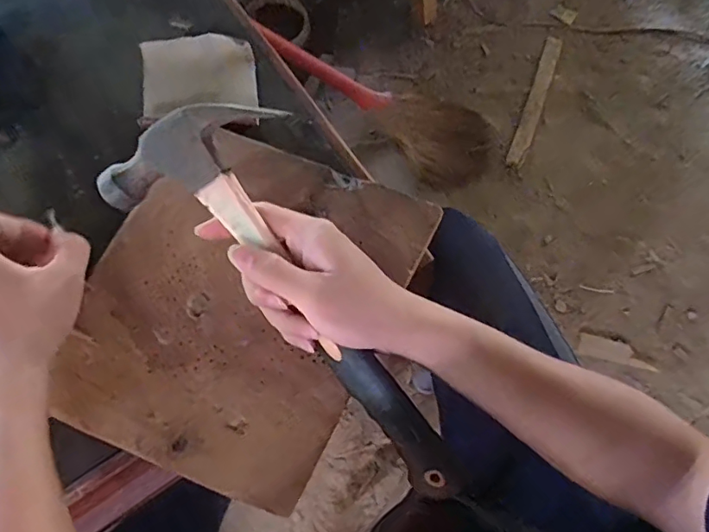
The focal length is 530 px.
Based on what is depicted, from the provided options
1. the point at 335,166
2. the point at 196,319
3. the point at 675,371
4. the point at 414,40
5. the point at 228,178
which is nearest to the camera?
the point at 228,178

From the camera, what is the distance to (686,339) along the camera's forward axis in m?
1.060

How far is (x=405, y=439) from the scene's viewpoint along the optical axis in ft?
1.273

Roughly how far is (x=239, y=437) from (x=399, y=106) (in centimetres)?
87.8

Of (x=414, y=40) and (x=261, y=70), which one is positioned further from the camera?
(x=414, y=40)

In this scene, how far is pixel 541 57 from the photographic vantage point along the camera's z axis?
4.211ft

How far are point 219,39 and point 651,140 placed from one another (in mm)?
1181

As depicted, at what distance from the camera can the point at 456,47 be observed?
1.272 m

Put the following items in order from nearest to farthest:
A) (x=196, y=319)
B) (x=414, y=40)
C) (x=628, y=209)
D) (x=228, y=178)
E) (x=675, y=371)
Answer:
(x=228, y=178)
(x=196, y=319)
(x=675, y=371)
(x=414, y=40)
(x=628, y=209)

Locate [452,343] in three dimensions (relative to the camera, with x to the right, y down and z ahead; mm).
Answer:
(68, 53, 362)

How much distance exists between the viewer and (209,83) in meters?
0.493

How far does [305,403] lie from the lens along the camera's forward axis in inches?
15.58

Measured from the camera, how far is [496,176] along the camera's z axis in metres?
1.167

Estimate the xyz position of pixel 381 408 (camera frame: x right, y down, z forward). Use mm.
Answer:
(20, 104, 385)

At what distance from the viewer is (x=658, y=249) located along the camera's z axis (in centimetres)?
144.9

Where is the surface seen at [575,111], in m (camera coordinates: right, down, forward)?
(0.556, -0.387, 1.293)

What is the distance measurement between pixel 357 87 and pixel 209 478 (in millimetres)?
888

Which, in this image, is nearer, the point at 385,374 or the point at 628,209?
the point at 385,374

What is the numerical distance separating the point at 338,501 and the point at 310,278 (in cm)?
80.1

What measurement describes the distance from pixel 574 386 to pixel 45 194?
18.27 inches

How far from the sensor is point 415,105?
111.9 centimetres

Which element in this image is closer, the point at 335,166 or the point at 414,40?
the point at 335,166

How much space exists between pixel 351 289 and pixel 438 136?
33.96 inches
